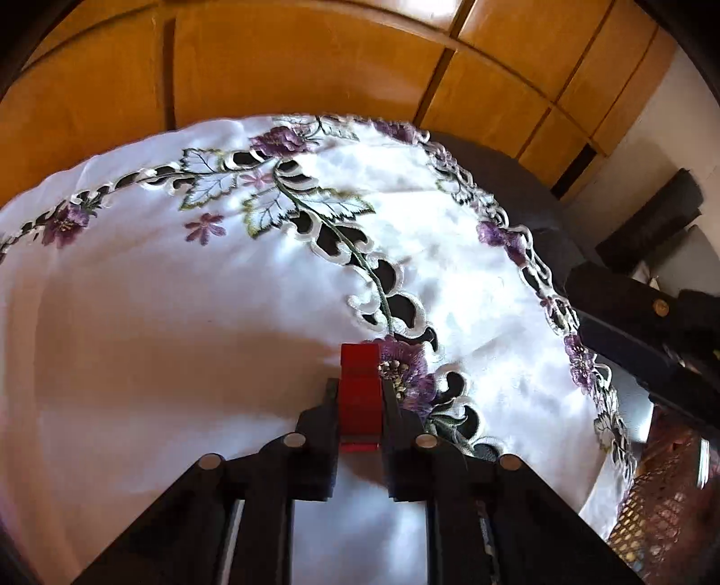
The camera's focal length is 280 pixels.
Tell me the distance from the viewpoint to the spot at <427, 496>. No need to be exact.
Around 63 millimeters.
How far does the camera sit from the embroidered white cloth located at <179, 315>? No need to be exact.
It's 123 millimeters away.
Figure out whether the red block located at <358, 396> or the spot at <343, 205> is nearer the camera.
The red block located at <358, 396> sits closer.
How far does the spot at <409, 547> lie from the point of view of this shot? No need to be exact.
About 95 millimeters.
